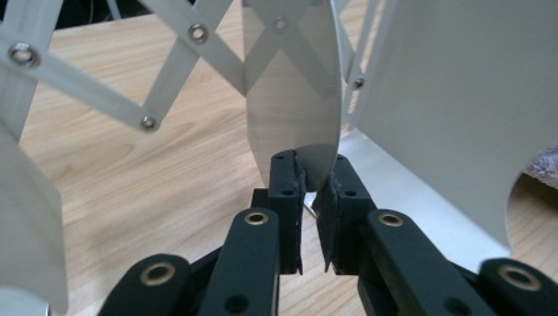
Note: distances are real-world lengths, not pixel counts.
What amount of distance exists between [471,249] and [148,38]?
0.374m

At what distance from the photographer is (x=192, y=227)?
17.7 cm

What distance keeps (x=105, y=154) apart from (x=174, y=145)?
4.9cm

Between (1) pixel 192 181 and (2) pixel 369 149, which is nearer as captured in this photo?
(1) pixel 192 181

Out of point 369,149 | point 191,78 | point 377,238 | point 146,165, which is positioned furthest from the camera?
point 191,78

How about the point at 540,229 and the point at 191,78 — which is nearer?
the point at 540,229

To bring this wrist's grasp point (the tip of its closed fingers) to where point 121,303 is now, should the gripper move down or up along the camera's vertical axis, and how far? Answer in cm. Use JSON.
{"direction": "down", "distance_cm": 1.8}

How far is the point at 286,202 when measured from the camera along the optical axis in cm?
7.8

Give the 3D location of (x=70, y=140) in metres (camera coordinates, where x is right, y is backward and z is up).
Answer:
(-0.161, -0.219, 0.014)

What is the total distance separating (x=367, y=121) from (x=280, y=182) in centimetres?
16.6

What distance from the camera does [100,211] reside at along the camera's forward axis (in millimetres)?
180

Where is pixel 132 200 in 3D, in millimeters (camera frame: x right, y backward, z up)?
(-96, -186, -28)

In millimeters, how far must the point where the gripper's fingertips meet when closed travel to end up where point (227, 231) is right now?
84

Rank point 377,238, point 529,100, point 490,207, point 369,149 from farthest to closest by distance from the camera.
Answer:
point 369,149 > point 490,207 > point 529,100 > point 377,238

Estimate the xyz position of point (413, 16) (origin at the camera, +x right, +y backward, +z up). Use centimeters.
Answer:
(8.4, -17.7, 8.8)

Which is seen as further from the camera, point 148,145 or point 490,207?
point 148,145

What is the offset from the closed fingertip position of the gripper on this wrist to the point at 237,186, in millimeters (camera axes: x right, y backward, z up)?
(-39, -86, -12)

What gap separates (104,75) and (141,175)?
0.471 ft

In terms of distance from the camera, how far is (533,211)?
199 millimetres

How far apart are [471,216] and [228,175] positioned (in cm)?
16.8

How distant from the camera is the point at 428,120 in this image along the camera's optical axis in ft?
0.627

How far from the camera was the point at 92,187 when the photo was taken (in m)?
0.191

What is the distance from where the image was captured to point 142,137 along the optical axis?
8.86 inches

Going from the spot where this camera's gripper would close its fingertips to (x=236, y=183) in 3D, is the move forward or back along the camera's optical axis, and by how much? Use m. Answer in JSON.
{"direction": "forward", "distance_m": 0.087}

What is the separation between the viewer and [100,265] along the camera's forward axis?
0.517ft

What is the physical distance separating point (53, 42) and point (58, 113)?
137 millimetres

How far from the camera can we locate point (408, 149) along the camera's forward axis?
0.690 feet
